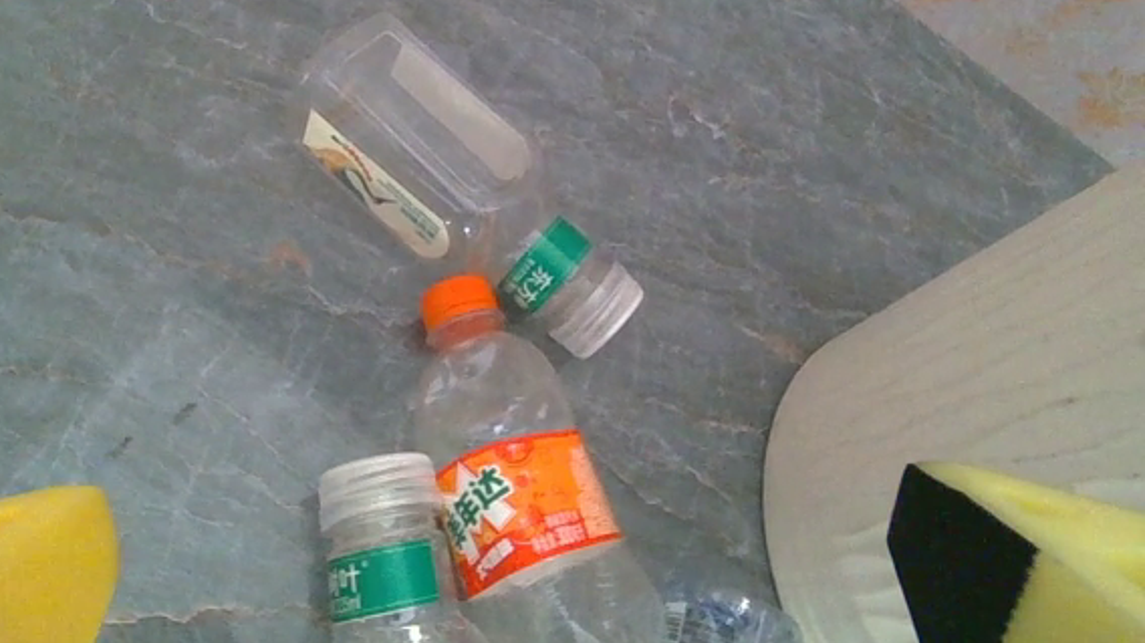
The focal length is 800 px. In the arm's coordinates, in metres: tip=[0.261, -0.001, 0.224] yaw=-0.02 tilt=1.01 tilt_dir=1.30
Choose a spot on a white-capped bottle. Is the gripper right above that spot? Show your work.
White-capped bottle: pixel (394, 125)
Going straight down, the gripper lands at: (281, 602)
Error right in the picture ≈ 0.017 m
Error up in the picture ≈ 0.167 m
Picture right, in the arm's axes = (cos(yaw), sin(yaw)) = (cos(-0.02), sin(-0.02)) = (1.000, -0.020)
Picture up, in the arm's axes = (-sin(yaw), cos(yaw)) = (0.020, 1.000)
Move = error right · picture right + error up · picture up = 0.017 · (1.000, -0.020) + 0.167 · (0.020, 1.000) = (0.020, 0.167) m
Goal = tip + move = (0.261, -0.001) + (0.020, 0.167) = (0.281, 0.166) m
Length of the move = √(0.020² + 0.167²) = 0.168 m
Lined up (within 0.02 m)? 0.168 ≥ 0.02, so no
